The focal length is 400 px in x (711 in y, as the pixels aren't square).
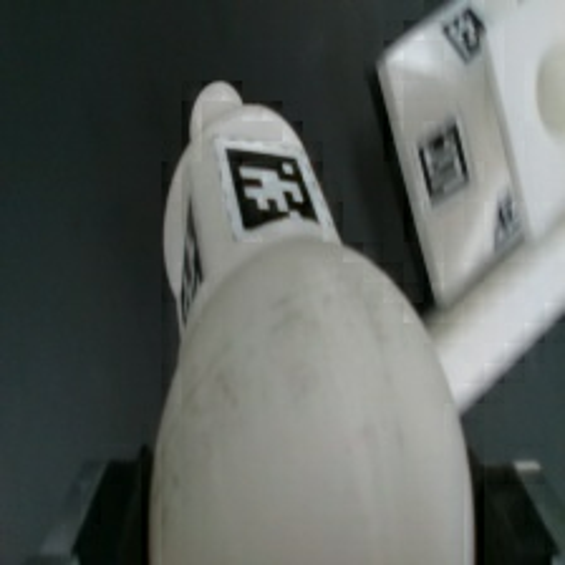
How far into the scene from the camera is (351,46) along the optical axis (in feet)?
0.722

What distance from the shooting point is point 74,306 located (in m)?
0.193

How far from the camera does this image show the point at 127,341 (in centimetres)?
19.8

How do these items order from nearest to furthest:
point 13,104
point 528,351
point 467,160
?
point 13,104 < point 467,160 < point 528,351

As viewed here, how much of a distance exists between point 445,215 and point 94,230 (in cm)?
18.1

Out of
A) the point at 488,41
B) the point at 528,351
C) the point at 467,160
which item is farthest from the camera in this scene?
the point at 528,351

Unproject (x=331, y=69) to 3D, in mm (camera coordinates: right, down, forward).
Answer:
(25, -64, 218)

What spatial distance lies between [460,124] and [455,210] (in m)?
0.026

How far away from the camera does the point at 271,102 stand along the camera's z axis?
211 mm

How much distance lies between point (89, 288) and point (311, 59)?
0.131 metres

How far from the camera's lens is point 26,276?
189 mm

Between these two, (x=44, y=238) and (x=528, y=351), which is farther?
(x=528, y=351)

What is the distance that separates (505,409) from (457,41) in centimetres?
12.6

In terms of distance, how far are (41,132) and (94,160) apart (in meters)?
0.024

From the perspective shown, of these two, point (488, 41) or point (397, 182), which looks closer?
point (488, 41)

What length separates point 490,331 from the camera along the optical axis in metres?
0.203

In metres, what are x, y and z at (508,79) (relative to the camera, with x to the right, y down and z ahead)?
(0.093, -0.047, 0.168)

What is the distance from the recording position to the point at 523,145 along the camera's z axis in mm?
170

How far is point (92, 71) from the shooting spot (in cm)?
19.4

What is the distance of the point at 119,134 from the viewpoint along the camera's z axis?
0.197 meters

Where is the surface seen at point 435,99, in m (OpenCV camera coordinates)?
(0.080, -0.054, 0.215)

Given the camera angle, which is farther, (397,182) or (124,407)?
(397,182)

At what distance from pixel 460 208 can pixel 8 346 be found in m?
0.230
